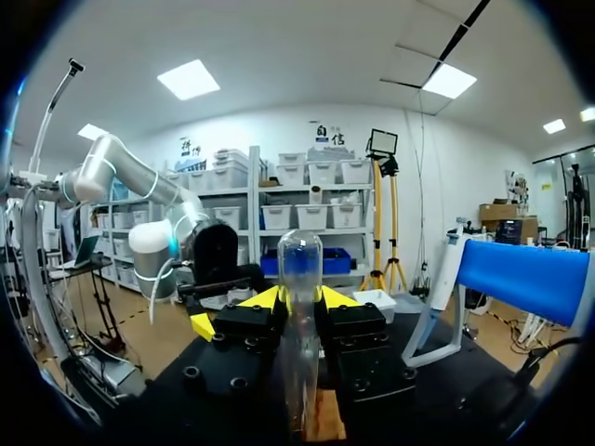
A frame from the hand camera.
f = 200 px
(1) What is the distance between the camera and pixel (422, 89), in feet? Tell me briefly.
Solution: Depth: 6 feet.
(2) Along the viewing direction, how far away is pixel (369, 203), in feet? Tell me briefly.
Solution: About 7 feet from the camera.
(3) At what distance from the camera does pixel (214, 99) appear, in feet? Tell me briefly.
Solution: It's 7 feet away.
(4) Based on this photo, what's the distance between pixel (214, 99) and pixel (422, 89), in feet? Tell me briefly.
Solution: approx 9 feet
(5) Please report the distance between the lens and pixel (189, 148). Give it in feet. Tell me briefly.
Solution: 8 feet or so.
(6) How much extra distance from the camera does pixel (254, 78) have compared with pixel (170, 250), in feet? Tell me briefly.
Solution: It's 5 feet farther away.
